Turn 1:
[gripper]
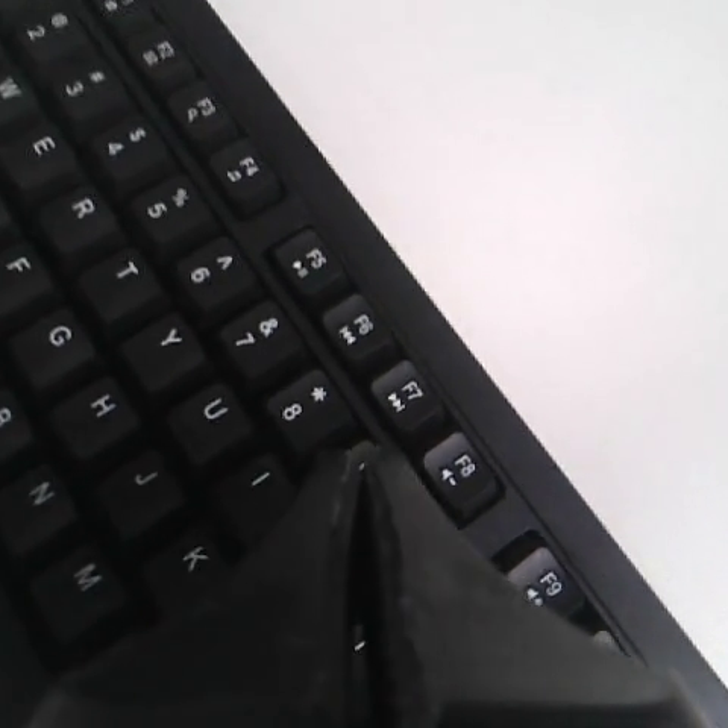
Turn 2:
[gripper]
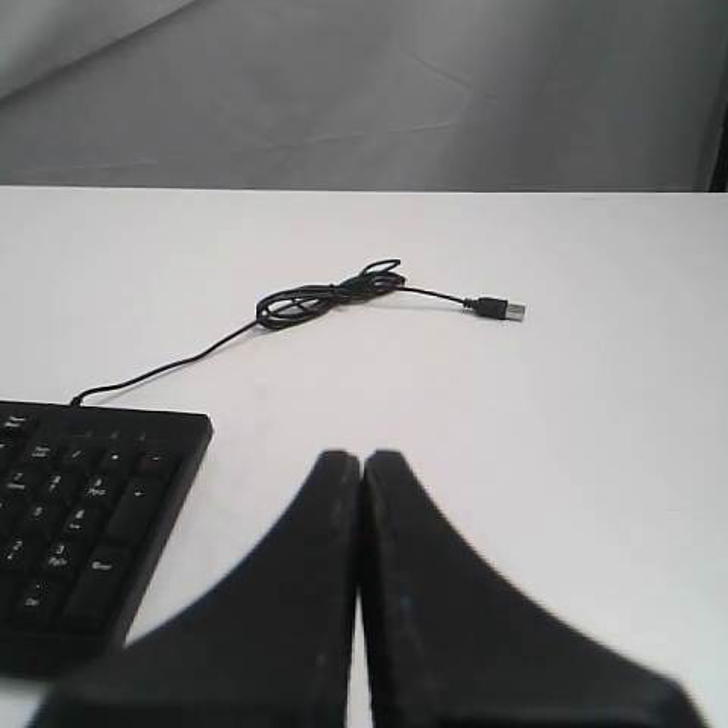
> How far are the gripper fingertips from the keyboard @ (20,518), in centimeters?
22.6 centimeters.
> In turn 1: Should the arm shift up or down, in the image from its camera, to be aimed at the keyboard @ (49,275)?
Up.
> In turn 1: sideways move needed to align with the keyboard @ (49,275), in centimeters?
Left: 6.8 centimeters.
